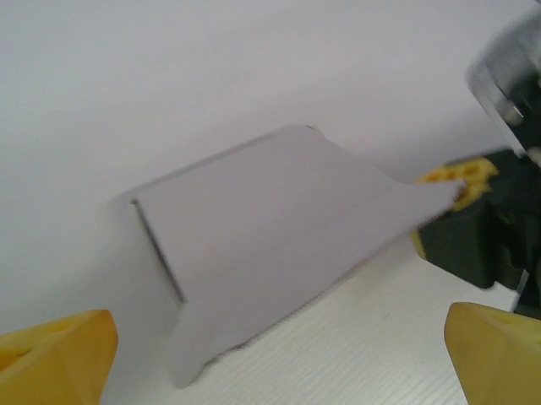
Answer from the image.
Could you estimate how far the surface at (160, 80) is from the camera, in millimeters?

315mm from the camera.

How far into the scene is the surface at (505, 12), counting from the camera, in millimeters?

The camera is 476mm from the surface at (505, 12).

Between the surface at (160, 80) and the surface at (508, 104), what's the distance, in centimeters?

It comes to 28.0cm.

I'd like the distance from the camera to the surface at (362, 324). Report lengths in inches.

It's roughly 9.8in from the lens.

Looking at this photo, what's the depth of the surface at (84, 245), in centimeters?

23.8cm or so.

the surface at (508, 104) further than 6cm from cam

Yes

